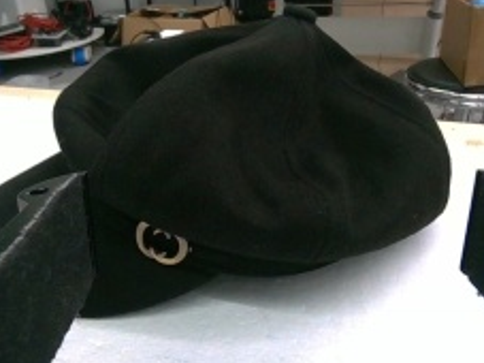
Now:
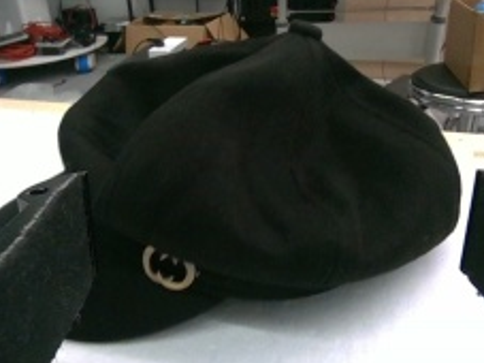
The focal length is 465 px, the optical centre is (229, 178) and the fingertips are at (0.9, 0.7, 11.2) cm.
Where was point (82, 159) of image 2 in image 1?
[75, 135]
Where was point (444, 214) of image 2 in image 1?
[434, 194]
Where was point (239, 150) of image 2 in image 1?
[232, 128]
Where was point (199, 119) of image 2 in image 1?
[192, 95]
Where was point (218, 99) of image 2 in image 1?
[211, 77]
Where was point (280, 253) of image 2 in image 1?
[271, 227]
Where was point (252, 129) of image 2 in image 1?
[245, 108]
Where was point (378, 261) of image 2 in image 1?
[368, 238]
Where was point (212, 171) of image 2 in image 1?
[204, 147]
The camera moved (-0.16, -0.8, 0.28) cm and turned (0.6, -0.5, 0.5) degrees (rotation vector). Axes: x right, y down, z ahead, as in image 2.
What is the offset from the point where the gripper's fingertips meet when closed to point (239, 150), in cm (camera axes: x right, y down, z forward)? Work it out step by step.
In image 1: (232, 128)
Lens distortion: small
Without the rotation = (232, 128) rotated by (-0.6, 0.5, -0.5) degrees = (236, 133)
Parallax in y = 133 − 150 = -17 px
Pixels from centre = 133 − 178 = -45 px
Depth = (focal length × move down − pixels from centre × move ahead) ÷ parallax = (465 × (-0.8) − (-45) × 0.28) ÷ (-17) = (-372 − (-12.6)) ÷ (-17) = -359.4 ÷ (-17) = 21.1 cm
Right of the camera = (x − centre x) × depth ÷ focal length = (239 − 229) × 21.1 ÷ 465 = 0.5 cm
Down from the camera = (y − centre y) × depth ÷ focal length = (150 − 178) × 21.1 ÷ 465 = -1.3 cm
Offset = (right, down, depth) − fingertips = (0.5, -1.3, 21.1) − (0.9, 0.7, 11.2) = (-0.4, -2.0, 9.9) cm
Between the fingers? no
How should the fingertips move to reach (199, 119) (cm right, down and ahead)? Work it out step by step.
In image 1: (192, 95)
Lens distortion: small
Without the rotation = (192, 95) rotated by (-0.6, 0.5, -0.5) degrees = (195, 100)
Parallax in y = 100 − 119 = -19 px
Pixels from centre = 100 − 178 = -78 px
Depth = (focal length × move down − pixels from centre × move ahead) ÷ parallax = (465 × (-0.8) − (-78) × 0.28) ÷ (-19) = (-372 − (-21.84)) ÷ (-19) = -350.16 ÷ (-19) = 18.4 cm
Right of the camera = (x − centre x) × depth ÷ focal length = (199 − 229) × 18.4 ÷ 465 = -1.2 cm
Down from the camera = (y − centre y) × depth ÷ focal length = (119 − 178) × 18.4 ÷ 465 = -2.3 cm
Offset = (right, down, depth) − fingertips = (-1.2, -2.3, 18.4) − (0.9, 0.7, 11.2) = (-2.1, -3.0, 7.2) cm
Between the fingers? no
